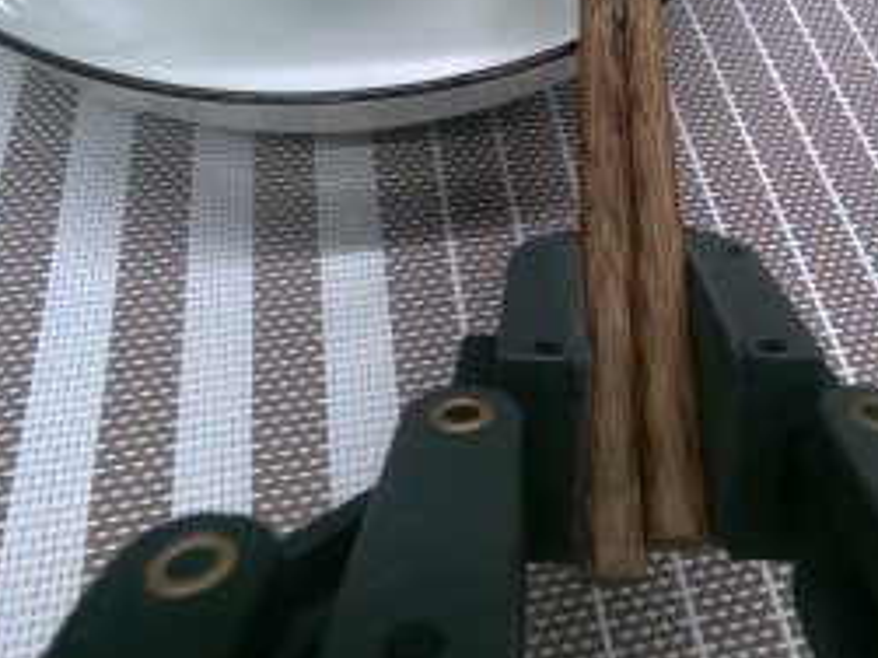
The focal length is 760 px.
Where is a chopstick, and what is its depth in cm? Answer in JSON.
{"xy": [645, 477], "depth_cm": 8.0}
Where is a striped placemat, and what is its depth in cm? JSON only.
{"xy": [138, 306], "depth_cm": 12.7}
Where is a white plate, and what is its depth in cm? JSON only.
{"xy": [232, 22], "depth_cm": 15.5}
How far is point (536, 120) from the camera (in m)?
0.16
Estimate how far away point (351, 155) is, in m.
0.15
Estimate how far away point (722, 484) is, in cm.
7.6
